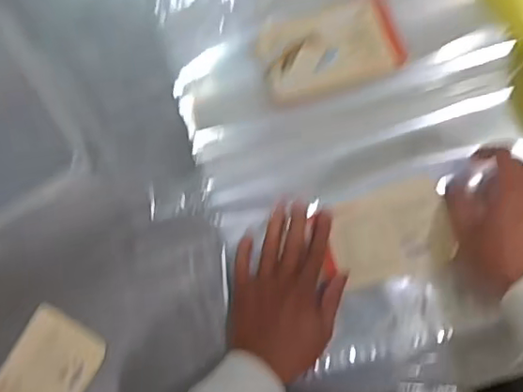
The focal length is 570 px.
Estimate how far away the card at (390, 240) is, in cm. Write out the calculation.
Opposite edges: (324, 267), (455, 237)
Physical span: about 13.2 cm
Span in pixels = sqrt((455 - 324)^2 + (267 - 237)^2) = 134 px
Distance = focal length * physical span / span in pixels = 570 * 13.2 / 134 = 56.1 cm
